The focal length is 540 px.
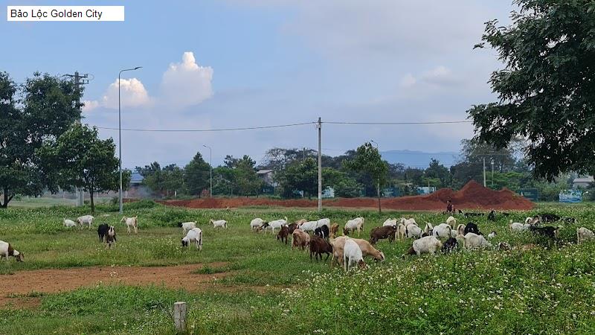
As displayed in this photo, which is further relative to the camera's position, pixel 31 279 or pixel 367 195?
pixel 367 195

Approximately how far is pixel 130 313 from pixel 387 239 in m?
13.6

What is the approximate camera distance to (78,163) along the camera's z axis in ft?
119

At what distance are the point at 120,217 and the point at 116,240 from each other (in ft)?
43.8

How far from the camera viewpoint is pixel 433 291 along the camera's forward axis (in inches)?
336

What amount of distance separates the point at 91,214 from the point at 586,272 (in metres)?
33.8

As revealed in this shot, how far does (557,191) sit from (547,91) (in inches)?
2095

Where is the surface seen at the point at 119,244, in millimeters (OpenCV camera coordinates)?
(-7002, 3026, 21141)

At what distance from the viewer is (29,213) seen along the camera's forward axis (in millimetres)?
37125

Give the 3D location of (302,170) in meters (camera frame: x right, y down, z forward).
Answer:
(0.58, 0.40, 64.81)

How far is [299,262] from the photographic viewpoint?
53.1 feet

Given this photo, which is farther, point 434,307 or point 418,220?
point 418,220

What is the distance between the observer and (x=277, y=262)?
1617cm

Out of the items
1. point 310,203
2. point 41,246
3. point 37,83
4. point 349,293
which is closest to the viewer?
point 349,293

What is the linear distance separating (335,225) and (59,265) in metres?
11.7

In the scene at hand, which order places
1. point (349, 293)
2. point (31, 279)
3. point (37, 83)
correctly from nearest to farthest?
point (349, 293), point (31, 279), point (37, 83)

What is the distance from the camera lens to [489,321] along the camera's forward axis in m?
7.01

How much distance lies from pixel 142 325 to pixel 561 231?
15.2 meters

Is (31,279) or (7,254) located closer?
(31,279)

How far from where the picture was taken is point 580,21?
14875mm

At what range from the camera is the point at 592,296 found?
813 cm

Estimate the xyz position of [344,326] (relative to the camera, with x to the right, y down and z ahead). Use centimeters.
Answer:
(65, 218, 738)

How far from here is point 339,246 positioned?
1538cm
